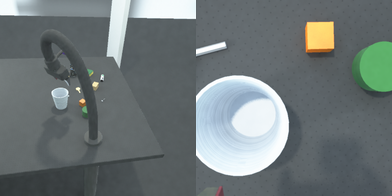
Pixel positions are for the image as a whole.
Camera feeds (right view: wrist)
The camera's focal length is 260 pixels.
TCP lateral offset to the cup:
left: 9 centimetres
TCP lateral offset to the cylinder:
right: 9 centimetres
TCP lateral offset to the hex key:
left: 13 centimetres
